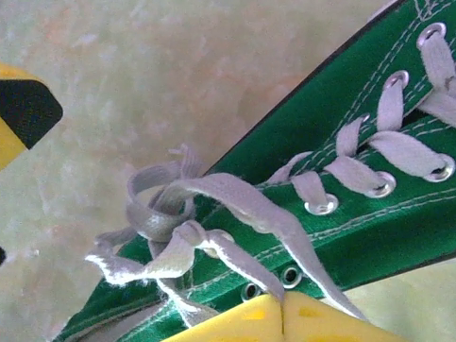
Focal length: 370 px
Which side should I shove the shoe near (420,151) from, right or left, so it slides out of the frame across the closer side edge? Answer: Left.
For a person standing where the camera is and facing the same way, which hand, left or right, is farther from the shoe near (420,151)? Answer: Left.
Compared with the shoe near (420,151), does the top eyelet near (439,26) have more room between it and the photo's top edge? Answer: No.
Assuming x increases rightward, does the top eyelet near (439,26) have a smaller x-coordinate than the image's centre pixel? Answer: No.
